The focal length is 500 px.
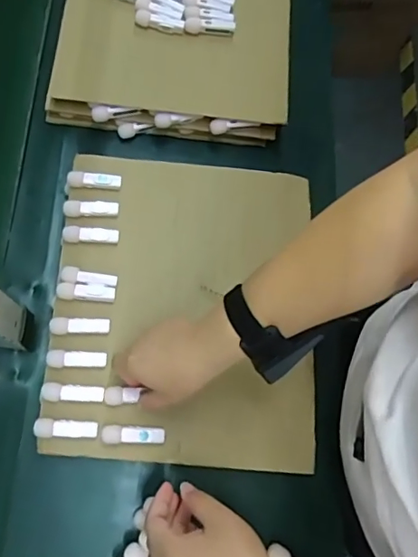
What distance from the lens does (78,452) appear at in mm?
519

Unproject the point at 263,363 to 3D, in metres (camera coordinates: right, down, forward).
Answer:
(0.048, 0.077, 0.476)

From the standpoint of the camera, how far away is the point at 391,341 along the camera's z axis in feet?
1.368

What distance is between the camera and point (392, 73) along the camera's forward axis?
1.574 m

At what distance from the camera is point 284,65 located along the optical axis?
2.268 feet

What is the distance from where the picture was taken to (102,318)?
1.803 ft

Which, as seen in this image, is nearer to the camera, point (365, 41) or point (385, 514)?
point (385, 514)

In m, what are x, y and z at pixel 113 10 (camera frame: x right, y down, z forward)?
(-0.130, -0.363, 0.660)

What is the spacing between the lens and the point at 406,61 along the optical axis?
5.175 ft

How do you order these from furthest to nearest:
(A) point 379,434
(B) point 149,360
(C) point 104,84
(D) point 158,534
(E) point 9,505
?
(C) point 104,84
(E) point 9,505
(B) point 149,360
(D) point 158,534
(A) point 379,434

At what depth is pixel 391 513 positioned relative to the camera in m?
0.369

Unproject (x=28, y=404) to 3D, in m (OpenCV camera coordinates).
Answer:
(-0.204, 0.142, 0.550)

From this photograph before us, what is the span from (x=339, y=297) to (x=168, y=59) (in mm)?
454

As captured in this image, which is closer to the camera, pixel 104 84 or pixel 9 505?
pixel 9 505

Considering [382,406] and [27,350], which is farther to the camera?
[27,350]

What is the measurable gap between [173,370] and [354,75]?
1.401m

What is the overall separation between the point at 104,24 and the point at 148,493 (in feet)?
1.965

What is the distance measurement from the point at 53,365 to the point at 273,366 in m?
0.230

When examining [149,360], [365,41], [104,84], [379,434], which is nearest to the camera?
[379,434]

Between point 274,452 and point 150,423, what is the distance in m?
0.135

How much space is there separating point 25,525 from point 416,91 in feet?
5.096

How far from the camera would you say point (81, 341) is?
1.770ft

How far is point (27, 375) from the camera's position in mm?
551
